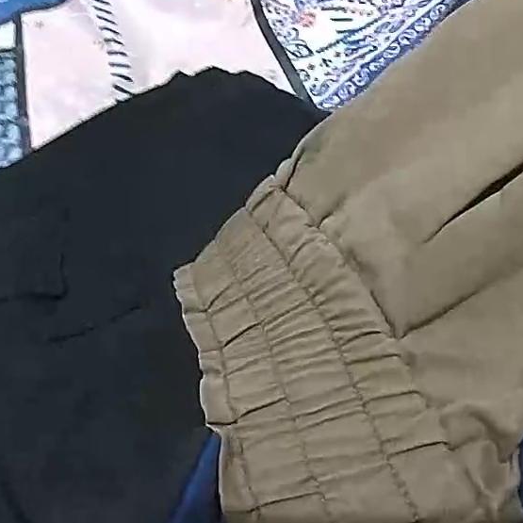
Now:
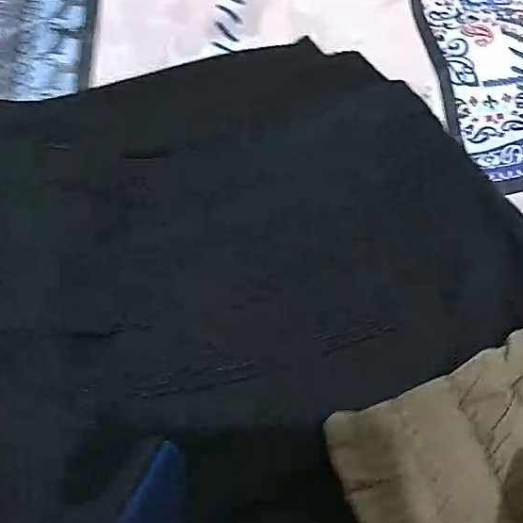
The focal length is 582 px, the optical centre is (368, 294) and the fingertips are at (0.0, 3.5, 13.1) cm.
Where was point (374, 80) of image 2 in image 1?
[227, 78]
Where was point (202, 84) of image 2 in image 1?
[107, 122]
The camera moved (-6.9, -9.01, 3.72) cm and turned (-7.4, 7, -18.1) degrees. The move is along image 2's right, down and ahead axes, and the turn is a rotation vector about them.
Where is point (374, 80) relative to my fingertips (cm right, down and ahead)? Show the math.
Match in image 1: (227, 78)
Lens distortion: too large to triangulate
Estimated depth ≈ 23.6 cm
Right of the camera ≈ 0.2 cm
Down from the camera ≈ -9.1 cm
From the fingertips = (right, down, depth) − fingertips = (0.2, -9.1, 23.6) − (0.0, 3.5, 13.1) = (0.2, -12.6, 10.5) cm
Between the fingers? no
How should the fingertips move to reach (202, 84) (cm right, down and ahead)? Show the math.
Match in image 1: (107, 122)
Lens distortion: too large to triangulate
Estimated depth ≈ 21.8 cm
Right of the camera ≈ -6.8 cm
Down from the camera ≈ -8.5 cm
From the fingertips = (right, down, depth) − fingertips = (-6.8, -8.5, 21.8) − (0.0, 3.5, 13.1) = (-6.8, -12.0, 8.7) cm
Between the fingers? no
